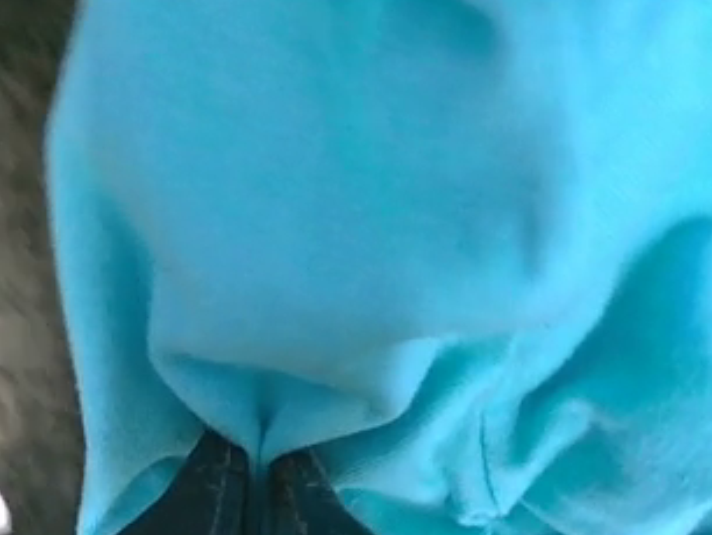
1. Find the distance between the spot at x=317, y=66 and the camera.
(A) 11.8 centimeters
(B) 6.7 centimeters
A
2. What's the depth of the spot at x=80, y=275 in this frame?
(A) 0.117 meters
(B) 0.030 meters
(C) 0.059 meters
A
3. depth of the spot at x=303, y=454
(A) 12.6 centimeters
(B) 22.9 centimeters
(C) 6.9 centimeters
A
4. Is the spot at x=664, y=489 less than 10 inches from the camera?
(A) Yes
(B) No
A
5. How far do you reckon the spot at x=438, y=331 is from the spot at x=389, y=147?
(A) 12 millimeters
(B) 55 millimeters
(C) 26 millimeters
C
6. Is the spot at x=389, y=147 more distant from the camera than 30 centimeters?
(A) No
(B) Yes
A
